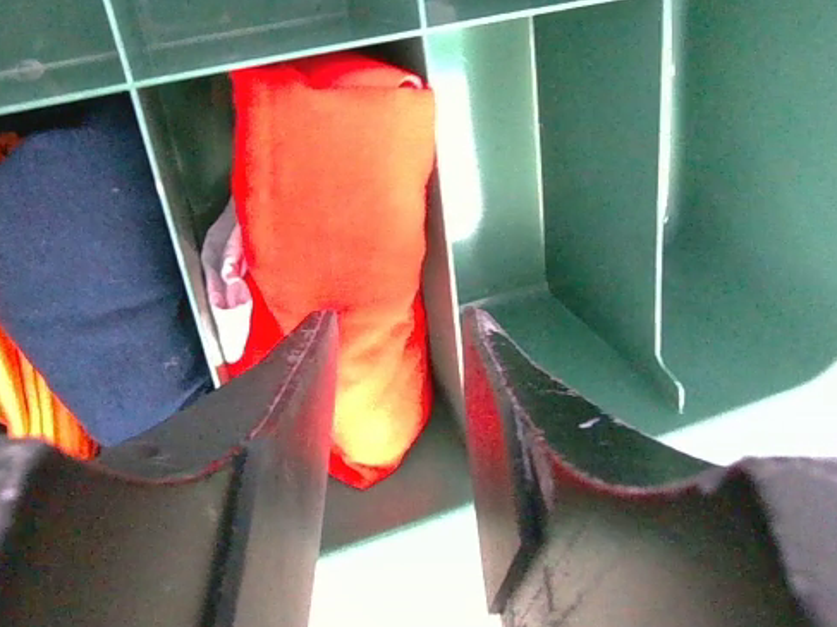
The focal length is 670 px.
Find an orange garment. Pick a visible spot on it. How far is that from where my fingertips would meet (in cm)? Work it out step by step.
Where the fingertips would meet: at (396, 328), depth ≈ 14.9 cm
Orange garment: at (336, 127), depth ≈ 13.9 cm
Forward = object depth - fingertip depth = 13.9 - 14.9 = -1.0 cm
Right of the fingertips ≈ -1.3 cm
Down from the fingertips ≈ -4.3 cm
Distance = sqrt(forward^2 + right^2 + down^2) = sqrt((-1.0)^2 + (-1.3)^2 + (-4.3)^2) = 4.6 cm
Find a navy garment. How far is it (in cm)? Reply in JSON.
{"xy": [61, 239], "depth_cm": 13.8}
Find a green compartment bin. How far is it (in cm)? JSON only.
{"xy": [660, 24], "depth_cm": 15.6}
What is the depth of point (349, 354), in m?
0.16
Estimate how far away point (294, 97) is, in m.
0.14
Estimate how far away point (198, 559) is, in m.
0.06
